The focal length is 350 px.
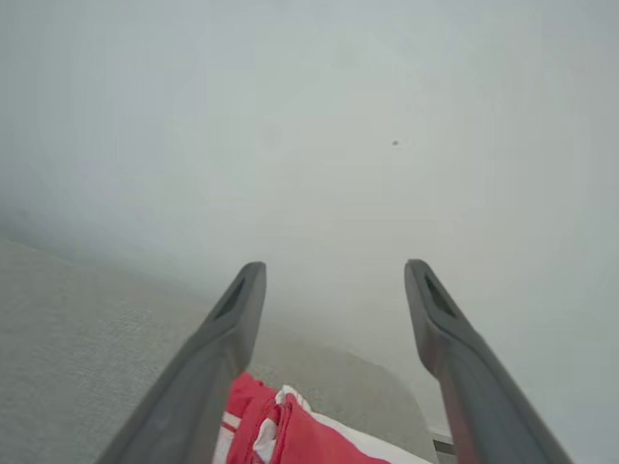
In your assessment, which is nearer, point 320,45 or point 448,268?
point 320,45

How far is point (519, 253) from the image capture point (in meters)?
0.457

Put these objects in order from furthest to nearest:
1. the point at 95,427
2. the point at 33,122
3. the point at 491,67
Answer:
the point at 33,122 → the point at 491,67 → the point at 95,427

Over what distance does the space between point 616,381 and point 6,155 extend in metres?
1.000

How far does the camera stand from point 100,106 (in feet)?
1.396

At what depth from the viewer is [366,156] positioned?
42.0 cm

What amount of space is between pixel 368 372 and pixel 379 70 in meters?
0.335

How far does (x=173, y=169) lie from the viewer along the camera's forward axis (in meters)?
0.451

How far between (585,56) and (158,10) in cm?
44.2

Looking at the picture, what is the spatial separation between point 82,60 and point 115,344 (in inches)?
12.25

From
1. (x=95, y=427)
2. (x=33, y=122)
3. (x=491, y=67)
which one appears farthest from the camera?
(x=33, y=122)

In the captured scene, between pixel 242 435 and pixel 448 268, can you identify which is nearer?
pixel 242 435

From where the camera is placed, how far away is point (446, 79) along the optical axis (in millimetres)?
373

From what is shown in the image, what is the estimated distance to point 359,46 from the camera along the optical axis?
14.57 inches

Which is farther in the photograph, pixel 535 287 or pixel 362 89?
pixel 535 287

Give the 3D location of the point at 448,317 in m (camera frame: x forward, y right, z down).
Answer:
(0.082, 0.034, 0.021)

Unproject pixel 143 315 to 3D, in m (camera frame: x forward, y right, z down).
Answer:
(0.321, -0.148, 0.076)

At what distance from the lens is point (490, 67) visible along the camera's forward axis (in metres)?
0.362

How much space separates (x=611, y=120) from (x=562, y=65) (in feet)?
0.302

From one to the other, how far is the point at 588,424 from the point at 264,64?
857 mm

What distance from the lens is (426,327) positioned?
83mm

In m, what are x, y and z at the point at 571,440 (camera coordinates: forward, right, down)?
(0.628, 0.549, 0.436)

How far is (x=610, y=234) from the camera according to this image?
0.426m
